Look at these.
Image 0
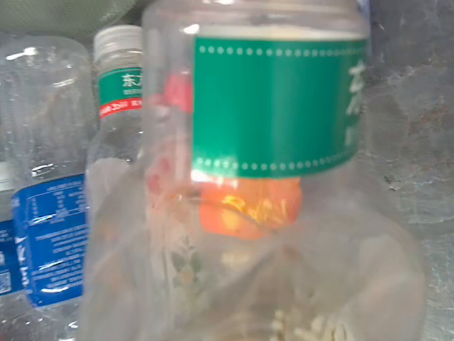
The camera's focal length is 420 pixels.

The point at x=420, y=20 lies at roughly 228 millimeters from the camera.
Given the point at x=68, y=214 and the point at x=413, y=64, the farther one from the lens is the point at x=68, y=214.
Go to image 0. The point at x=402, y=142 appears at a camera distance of 238 millimeters.
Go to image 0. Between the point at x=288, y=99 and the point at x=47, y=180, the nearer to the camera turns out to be the point at x=288, y=99.
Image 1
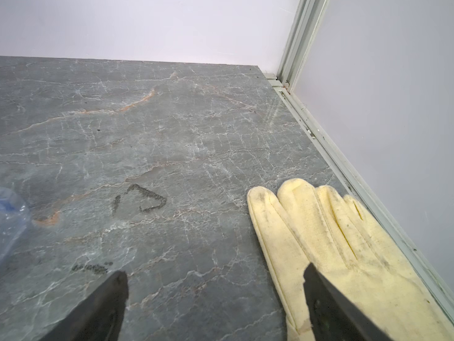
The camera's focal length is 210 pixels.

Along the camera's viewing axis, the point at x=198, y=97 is 330 millimeters out.
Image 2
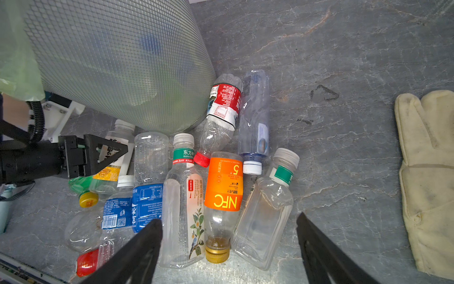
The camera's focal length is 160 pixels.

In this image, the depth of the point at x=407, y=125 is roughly 250 millimeters.
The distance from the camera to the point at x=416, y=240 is 215 millimeters.
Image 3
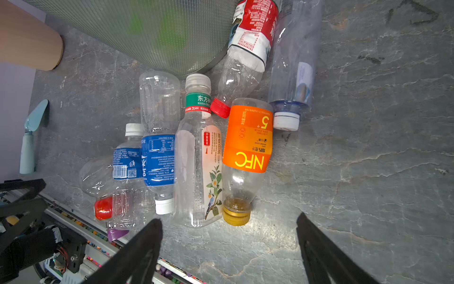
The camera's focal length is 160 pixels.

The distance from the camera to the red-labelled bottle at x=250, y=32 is 205 millimeters.
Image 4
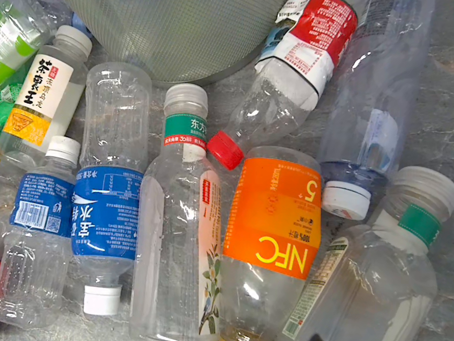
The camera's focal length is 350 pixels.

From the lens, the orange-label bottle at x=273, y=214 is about 269 millimeters away.
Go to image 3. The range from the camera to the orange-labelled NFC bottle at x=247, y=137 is 198 millimeters.
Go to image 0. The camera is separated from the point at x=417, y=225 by 238 millimeters.
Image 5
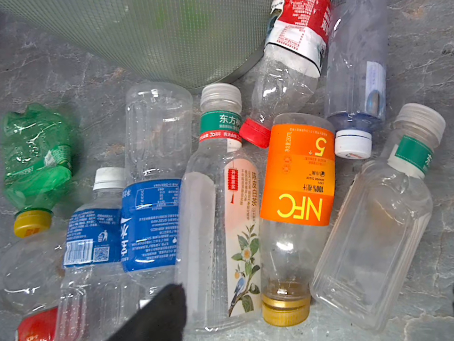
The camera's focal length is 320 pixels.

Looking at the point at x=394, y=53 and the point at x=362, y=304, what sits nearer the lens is the point at x=362, y=304.
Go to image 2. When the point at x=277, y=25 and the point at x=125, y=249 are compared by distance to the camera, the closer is the point at x=125, y=249.
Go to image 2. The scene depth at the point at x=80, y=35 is 138 millimeters.
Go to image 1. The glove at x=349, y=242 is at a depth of 196 millimeters.
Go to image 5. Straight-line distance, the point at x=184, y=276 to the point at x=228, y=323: 50 millimeters.
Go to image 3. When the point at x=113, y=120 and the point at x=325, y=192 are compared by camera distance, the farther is the point at x=113, y=120.
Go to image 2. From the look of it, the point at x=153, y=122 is 286 millimeters from the camera.
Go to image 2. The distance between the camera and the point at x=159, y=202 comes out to 280 millimeters.
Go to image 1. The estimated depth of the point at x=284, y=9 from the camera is 385 millimeters.
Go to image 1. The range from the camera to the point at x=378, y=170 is 307 millimeters.
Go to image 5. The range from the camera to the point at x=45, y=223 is 430 millimeters.
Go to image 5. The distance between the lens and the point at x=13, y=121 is 474 millimeters.
